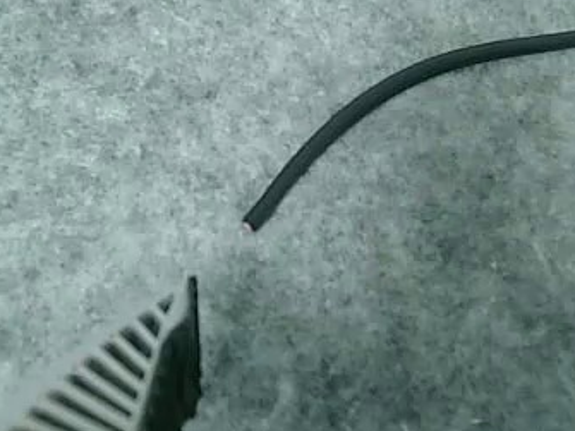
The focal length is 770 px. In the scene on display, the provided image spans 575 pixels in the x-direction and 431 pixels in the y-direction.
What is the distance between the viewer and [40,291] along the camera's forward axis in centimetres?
14.7

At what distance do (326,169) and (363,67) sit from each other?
2.5 cm

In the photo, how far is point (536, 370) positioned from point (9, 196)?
4.34 inches

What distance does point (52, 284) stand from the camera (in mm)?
147

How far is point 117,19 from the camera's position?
161 mm

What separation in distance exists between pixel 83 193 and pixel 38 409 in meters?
0.066

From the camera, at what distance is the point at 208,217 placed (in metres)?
0.155

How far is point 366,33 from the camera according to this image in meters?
0.169

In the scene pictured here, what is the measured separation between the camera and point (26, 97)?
15.4cm

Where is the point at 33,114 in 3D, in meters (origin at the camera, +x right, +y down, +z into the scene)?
(-0.051, -0.020, 0.154)

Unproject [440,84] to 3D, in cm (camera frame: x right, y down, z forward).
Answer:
(3.4, -2.9, 16.9)

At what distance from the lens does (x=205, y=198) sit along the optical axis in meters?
0.156

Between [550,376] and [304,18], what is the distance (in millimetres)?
91

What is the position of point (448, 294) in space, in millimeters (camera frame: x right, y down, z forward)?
(33, 16, 160)

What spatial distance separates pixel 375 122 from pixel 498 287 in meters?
0.043

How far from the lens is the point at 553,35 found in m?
0.171

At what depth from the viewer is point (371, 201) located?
16.1 centimetres

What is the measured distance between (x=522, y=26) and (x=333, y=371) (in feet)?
0.292
